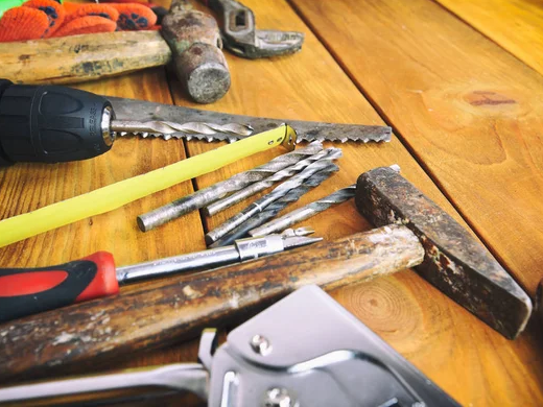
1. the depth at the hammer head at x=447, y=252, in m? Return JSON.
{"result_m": 0.381}
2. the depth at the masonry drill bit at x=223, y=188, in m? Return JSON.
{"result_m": 0.443}
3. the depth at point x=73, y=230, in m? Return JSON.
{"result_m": 0.422}
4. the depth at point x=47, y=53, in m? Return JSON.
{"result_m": 0.504}
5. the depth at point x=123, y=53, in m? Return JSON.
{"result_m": 0.522}
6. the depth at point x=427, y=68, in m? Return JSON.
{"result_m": 0.571}
